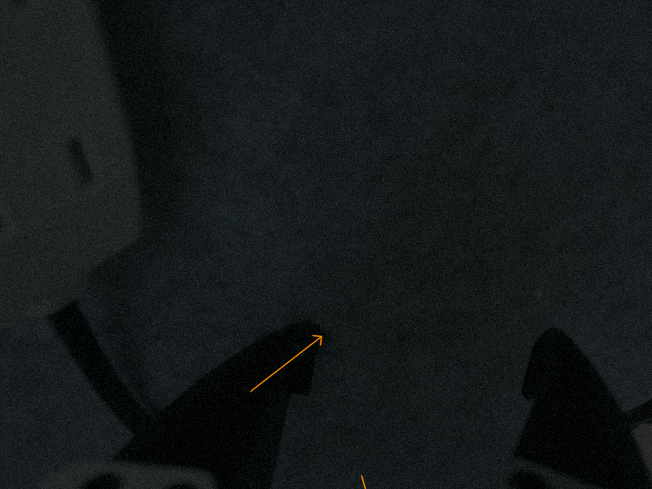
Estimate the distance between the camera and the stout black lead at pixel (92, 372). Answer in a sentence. The depth is 8.9 cm.
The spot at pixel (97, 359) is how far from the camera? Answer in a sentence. It's 8.8 cm away.
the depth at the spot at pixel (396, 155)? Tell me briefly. Roughly 8.5 cm.
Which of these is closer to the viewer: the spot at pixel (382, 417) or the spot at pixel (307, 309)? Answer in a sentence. The spot at pixel (307, 309) is in front.
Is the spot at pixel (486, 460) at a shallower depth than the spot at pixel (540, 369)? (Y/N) N.
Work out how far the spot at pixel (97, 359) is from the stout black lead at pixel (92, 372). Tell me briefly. Straight line: 0.4 cm.
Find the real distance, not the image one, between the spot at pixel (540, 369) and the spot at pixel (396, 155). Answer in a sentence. I get 5.9 cm.
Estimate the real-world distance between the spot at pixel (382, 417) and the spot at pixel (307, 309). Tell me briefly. Roughly 5.5 cm.
